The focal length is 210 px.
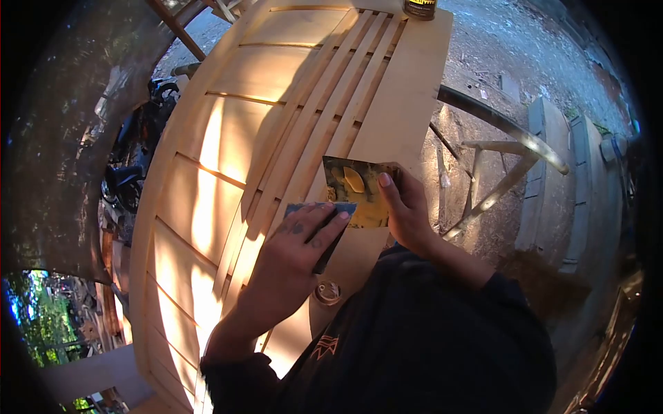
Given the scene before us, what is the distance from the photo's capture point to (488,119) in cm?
40.3

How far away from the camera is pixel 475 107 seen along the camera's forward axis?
0.400 metres

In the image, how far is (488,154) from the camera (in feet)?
3.916

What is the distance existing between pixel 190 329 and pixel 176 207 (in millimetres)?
376

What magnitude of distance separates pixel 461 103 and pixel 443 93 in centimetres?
5.5

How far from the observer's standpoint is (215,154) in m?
0.490

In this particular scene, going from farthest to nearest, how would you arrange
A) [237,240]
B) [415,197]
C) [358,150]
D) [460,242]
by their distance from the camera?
1. [460,242]
2. [237,240]
3. [358,150]
4. [415,197]

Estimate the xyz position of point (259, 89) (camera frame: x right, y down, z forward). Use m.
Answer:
(-0.180, -0.341, 0.482)

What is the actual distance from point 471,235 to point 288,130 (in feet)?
4.232

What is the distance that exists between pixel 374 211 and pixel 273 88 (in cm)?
42.7

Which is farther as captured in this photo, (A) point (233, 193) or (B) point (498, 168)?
(B) point (498, 168)

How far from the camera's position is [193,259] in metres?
0.492

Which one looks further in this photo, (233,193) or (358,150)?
(233,193)

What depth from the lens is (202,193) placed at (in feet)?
1.619

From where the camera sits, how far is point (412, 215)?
0.758 ft

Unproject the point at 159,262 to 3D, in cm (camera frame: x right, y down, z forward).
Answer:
(-53.8, 15.4, 52.1)

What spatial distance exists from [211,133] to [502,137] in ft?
6.176

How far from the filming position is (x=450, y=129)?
48.09 inches

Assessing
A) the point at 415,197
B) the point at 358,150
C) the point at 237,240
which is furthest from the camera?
the point at 237,240

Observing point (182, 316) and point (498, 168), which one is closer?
point (182, 316)

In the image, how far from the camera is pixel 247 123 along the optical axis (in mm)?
475

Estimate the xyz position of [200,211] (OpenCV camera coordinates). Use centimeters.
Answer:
(-32.9, -1.1, 49.2)

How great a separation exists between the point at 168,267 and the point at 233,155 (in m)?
0.405
